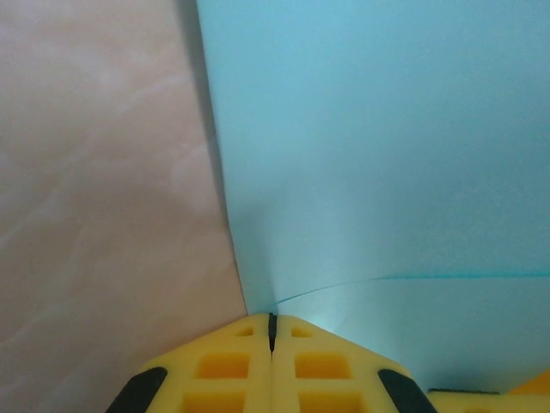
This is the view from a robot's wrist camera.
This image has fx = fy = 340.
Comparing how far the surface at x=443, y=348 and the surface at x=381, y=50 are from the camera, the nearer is the surface at x=381, y=50.
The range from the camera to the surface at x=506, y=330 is 9 cm.
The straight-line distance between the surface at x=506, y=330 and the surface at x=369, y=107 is 7 cm.
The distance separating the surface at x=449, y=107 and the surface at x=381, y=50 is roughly 2 cm.
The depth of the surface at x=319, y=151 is 8 cm.
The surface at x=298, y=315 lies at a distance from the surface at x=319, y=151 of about 5 cm.
